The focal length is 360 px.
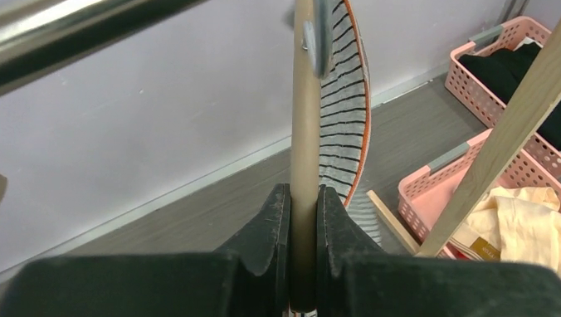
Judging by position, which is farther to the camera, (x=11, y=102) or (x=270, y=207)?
(x=11, y=102)

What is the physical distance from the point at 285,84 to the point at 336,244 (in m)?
0.535

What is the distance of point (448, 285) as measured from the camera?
0.104ft

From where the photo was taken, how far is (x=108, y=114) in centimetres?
50.0

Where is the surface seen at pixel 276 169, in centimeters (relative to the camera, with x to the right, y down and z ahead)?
(-0.5, 2.1, 67.3)

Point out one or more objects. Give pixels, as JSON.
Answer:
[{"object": "wooden hanger", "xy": [306, 117]}]

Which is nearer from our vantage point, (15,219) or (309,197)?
(309,197)

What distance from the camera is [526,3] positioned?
675 millimetres

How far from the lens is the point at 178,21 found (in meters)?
0.438

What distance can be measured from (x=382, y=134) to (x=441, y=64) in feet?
0.744

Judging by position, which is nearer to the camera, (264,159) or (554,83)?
(554,83)

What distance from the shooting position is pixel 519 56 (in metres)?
0.653

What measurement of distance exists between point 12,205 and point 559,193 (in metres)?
0.809

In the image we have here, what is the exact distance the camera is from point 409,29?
62.1cm

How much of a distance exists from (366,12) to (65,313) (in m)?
0.591

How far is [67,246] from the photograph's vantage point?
2.142ft

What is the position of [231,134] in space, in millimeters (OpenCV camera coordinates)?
(-84, -43, 636)

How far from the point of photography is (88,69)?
43.8 centimetres
